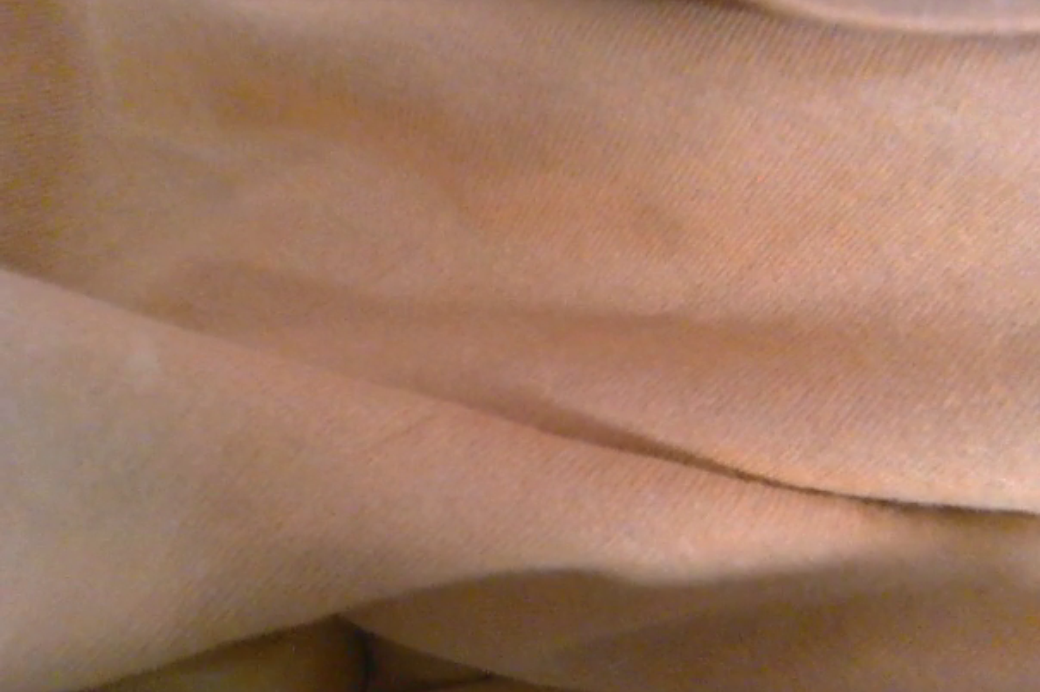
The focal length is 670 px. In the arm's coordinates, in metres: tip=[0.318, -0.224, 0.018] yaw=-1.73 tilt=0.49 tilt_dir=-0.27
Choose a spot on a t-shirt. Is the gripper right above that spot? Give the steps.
T-shirt: at (569, 314)
Spot straight below the gripper: (569, 628)
Error right in the picture ≈ 0.000 m
Error up in the picture ≈ 0.040 m
Picture right, in the arm's axes = (cos(yaw), sin(yaw)) = (cos(-1.73), sin(-1.73)) = (-0.159, -0.987)
Picture up, in the arm's axes = (-sin(yaw), cos(yaw)) = (0.987, -0.159)
Move = error right * picture right + error up * picture up = 0.000 * (-0.159, -0.987) + 0.040 * (0.987, -0.159) = (0.039, -0.006) m
Goal = tip + move = (0.318, -0.224) + (0.039, -0.006) = (0.357, -0.230) m
Length of the move = sqrt(0.039^2 + (-0.006)^2) = 0.039 m
Lined up (within 0.02 m)? 0.039 >= 0.02, so no
